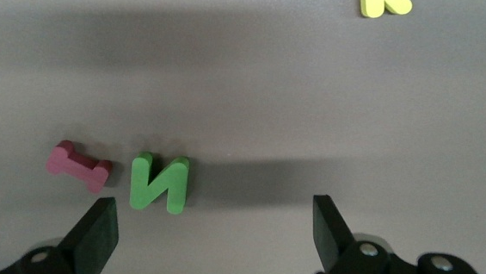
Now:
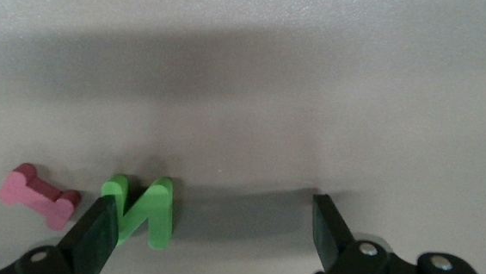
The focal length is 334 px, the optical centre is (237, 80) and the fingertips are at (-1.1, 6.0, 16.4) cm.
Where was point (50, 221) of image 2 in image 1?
[89, 185]
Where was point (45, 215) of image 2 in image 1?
[84, 181]
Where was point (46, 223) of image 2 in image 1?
[86, 187]
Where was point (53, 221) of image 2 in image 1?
[92, 185]
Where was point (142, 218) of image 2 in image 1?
[162, 188]
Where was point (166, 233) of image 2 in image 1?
[182, 201]
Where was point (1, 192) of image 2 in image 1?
[47, 164]
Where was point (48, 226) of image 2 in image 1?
[88, 189]
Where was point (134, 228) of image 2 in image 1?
[155, 196]
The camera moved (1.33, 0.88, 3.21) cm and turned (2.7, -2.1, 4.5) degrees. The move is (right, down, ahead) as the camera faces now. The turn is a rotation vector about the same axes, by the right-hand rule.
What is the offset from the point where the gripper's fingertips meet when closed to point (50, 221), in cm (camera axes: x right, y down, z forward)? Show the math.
In image 1: (89, 185)
Lens distortion: small
Corrected for the turn = (89, 185) rotated by (-2.7, 2.1, -4.5) degrees = (110, 212)
Disparity in x = 110 − 50 = 60 px
Pixels from centre = 110 − 237 = -127 px
Depth = (focal length × move right − pixels from centre × move ahead) ÷ disparity = (334 × 1.33 − (-127) × 3.21) ÷ 60 = (444.22 − (-407.67)) ÷ 60 = 851.89 ÷ 60 = 14.2 cm
Right of the camera ≈ -8.1 cm
Down from the camera ≈ 6.1 cm
From the fingertips = (right, down, depth) − fingertips = (-8.1, 6.1, 14.2) − (-1.1, 6.0, 16.4) = (-7.0, 0.1, -2.2) cm
Would the fingertips close on that exact spot? no
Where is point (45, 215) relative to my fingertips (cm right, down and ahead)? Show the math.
In image 1: (84, 181)
Lens distortion: small
Corrected for the turn = (84, 181) rotated by (-2.7, 2.1, -4.5) degrees = (105, 208)
Disparity in x = 105 − 45 = 60 px
Pixels from centre = 105 − 237 = -132 px
Depth = (focal length × move right − pixels from centre × move ahead) ÷ disparity = (334 × 1.33 − (-132) × 3.21) ÷ 60 = (444.22 − (-423.72)) ÷ 60 = 867.94 ÷ 60 = 14.5 cm
Right of the camera ≈ -8.5 cm
Down from the camera ≈ 5.9 cm
From the fingertips = (right, down, depth) − fingertips = (-8.5, 5.9, 14.5) − (-1.1, 6.0, 16.4) = (-7.4, -0.1, -1.9) cm
Would the fingertips close on that exact spot? no
